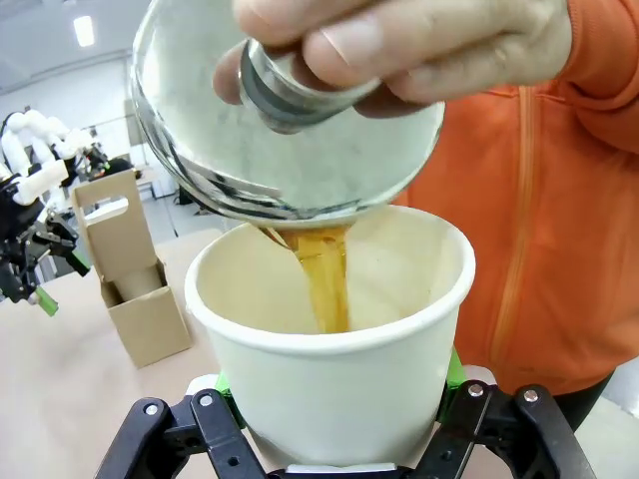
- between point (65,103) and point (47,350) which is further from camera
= point (65,103)
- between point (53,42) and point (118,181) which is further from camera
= point (53,42)
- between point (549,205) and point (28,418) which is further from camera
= point (28,418)
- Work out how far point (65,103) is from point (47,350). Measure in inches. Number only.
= 229.9
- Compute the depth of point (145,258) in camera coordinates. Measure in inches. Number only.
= 18.2
